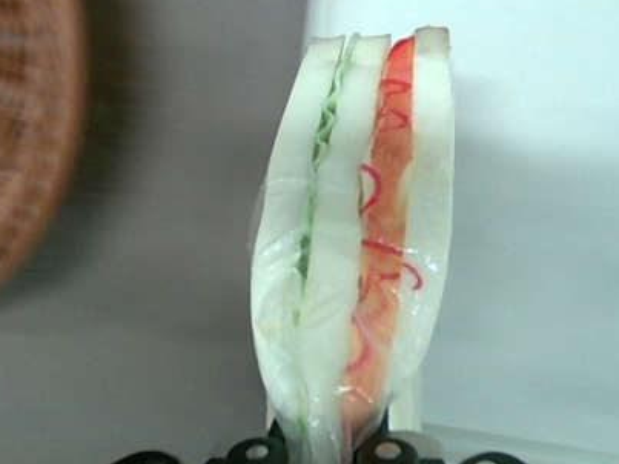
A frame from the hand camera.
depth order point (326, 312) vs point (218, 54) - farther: Point (218, 54)
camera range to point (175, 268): 322 mm
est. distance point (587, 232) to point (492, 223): 47 mm
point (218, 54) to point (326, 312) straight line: 187 mm
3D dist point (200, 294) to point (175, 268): 19 mm
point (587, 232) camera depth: 276 mm
